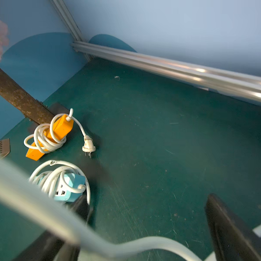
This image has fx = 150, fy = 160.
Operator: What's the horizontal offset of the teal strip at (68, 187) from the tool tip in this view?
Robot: Left: 0.155 metres.
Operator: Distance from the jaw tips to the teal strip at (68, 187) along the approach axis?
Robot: 0.148 metres.
